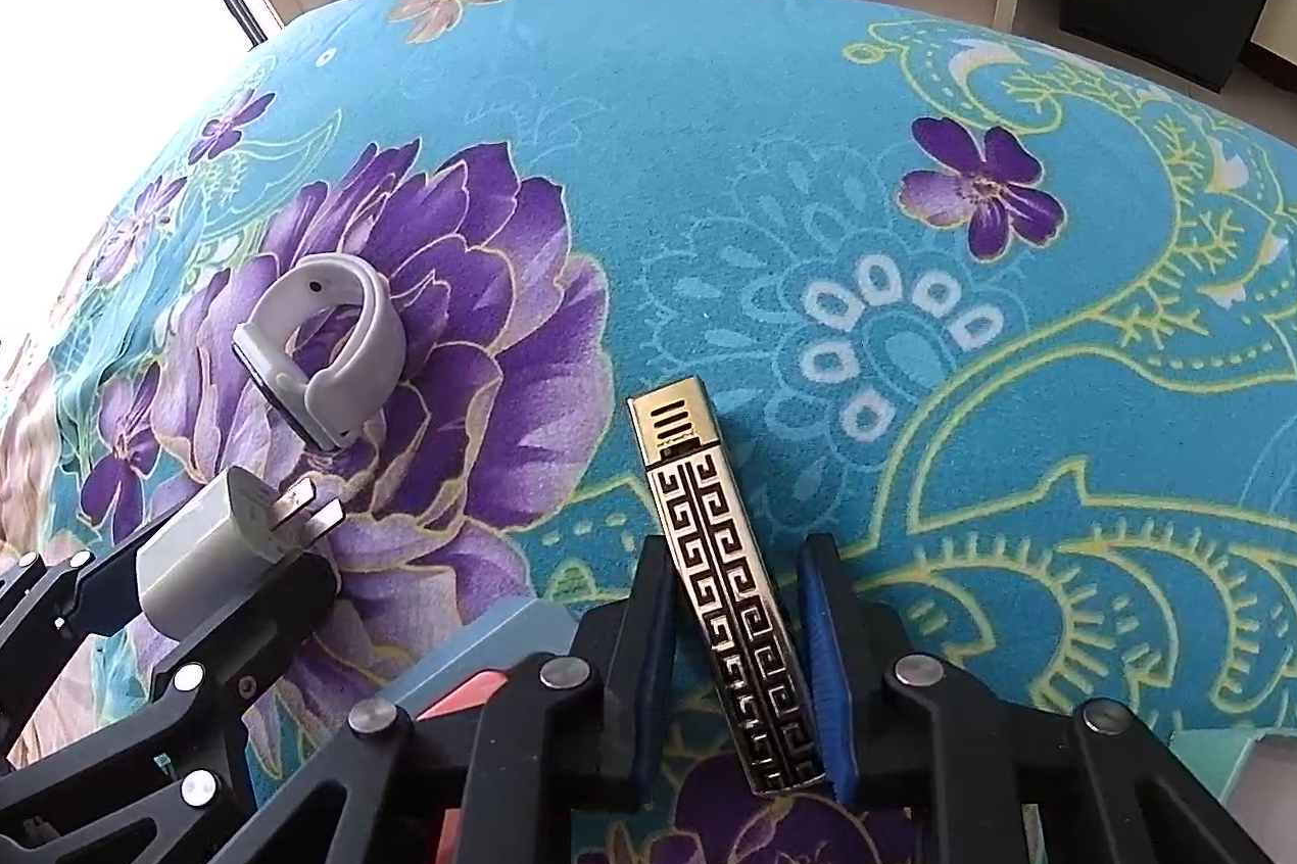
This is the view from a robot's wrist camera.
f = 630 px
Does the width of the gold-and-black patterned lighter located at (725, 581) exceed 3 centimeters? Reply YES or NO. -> NO.
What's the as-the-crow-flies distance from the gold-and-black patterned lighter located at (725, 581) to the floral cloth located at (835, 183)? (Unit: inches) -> Close to 4.1 inches.
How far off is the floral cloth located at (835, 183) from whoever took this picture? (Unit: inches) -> About 6.1 inches.
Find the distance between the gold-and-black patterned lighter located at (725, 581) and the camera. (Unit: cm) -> Somewhere near 10.4 centimeters.
